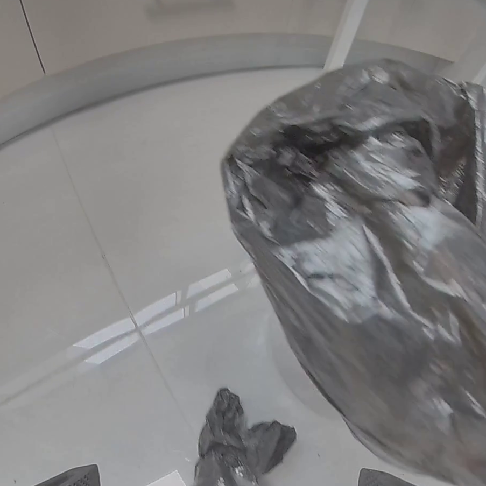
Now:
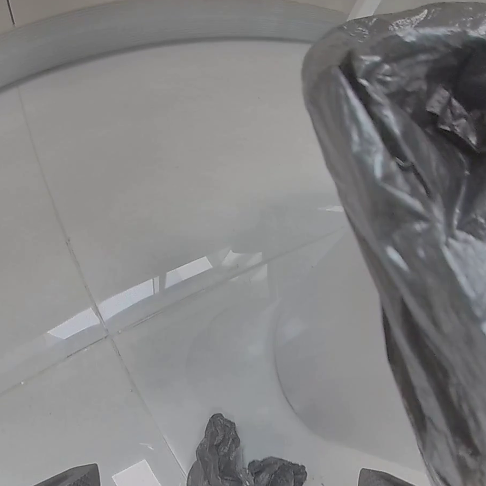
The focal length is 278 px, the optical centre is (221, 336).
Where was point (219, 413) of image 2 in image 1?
[225, 387]
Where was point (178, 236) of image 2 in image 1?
[193, 250]
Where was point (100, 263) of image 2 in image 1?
[132, 274]
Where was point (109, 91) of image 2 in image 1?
[131, 131]
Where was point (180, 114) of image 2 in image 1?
[191, 148]
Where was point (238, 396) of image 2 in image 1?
[242, 377]
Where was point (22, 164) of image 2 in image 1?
[63, 196]
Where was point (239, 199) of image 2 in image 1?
hidden
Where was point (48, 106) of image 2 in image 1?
[81, 145]
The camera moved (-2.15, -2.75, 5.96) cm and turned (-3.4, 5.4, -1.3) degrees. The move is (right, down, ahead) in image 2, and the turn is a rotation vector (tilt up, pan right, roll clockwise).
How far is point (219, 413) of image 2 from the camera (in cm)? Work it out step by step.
Match in image 1: (225, 387)
Lens distortion: small
Corrected for the turn = (225, 387) rotated by (3.4, -5.4, 1.3) degrees = (198, 370)
Shift in y = 370 - 413 = -43 px
Pixels from centre = 370 - 336 = 34 px
Depth = (focal length * move down - pixels from centre * move ahead) / shift = (278 * (-2.75) - 34 * 5.96) / (-43) = (-764.5 - 202.64) / (-43) = -967.14 / (-43) = 22.5 cm
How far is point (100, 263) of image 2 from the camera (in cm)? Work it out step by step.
Match in image 1: (132, 274)
Lens distortion: too large to triangulate
Depth ≈ 24.9 cm
